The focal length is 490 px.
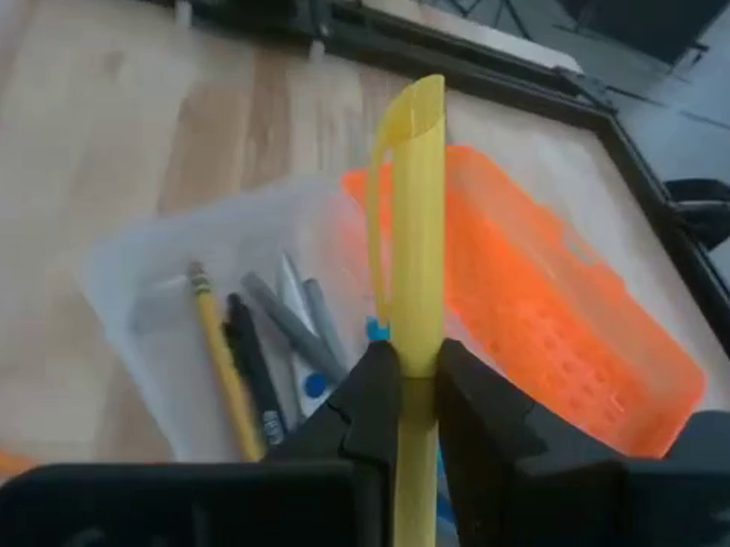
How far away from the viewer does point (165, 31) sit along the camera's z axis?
14.55 inches

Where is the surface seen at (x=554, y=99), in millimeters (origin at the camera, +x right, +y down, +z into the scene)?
(191, -176, 501)

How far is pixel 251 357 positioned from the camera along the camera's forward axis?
21.4cm

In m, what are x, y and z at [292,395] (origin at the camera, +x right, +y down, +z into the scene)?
(-0.032, 0.055, 0.221)

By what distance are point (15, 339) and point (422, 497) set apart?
0.607ft

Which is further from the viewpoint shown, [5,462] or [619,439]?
[619,439]

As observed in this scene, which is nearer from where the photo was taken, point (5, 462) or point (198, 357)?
point (5, 462)

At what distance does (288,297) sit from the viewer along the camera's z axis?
0.824ft

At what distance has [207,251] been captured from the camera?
0.239 metres

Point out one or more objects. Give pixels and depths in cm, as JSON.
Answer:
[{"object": "yellow pen", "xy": [411, 228], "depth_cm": 10.2}]

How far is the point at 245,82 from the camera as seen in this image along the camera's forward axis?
364mm

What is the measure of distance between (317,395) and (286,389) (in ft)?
0.047

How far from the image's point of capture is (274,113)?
0.353 metres

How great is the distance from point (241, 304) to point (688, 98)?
415.0 centimetres

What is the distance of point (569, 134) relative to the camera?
19.93 inches

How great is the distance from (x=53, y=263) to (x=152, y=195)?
2.54 inches

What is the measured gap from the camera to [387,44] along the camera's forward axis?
0.448 meters

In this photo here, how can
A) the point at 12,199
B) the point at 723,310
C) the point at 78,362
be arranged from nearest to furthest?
the point at 78,362
the point at 12,199
the point at 723,310
